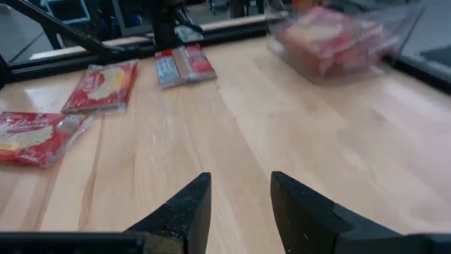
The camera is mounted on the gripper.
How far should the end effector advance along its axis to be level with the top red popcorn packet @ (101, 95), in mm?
314 mm
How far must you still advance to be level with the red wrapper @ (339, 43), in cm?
30.1 cm
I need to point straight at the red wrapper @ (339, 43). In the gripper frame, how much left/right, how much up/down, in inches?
Right by 6.9 in / up by 2.4 in
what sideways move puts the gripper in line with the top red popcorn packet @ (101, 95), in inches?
Left by 8.0 in
